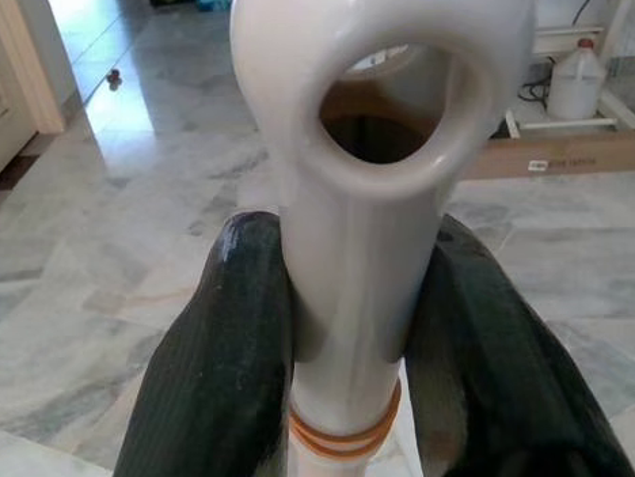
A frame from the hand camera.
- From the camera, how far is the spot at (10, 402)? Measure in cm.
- 107.1 centimetres
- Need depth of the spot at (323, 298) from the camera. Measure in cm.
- 7.9 centimetres
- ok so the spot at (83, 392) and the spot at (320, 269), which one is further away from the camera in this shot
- The spot at (83, 392)
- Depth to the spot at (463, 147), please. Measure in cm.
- 6.6 centimetres
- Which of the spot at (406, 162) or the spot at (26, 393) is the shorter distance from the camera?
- The spot at (406, 162)
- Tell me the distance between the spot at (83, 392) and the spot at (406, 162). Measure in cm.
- 116.0 centimetres
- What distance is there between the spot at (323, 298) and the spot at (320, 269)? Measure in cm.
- 0.6 centimetres
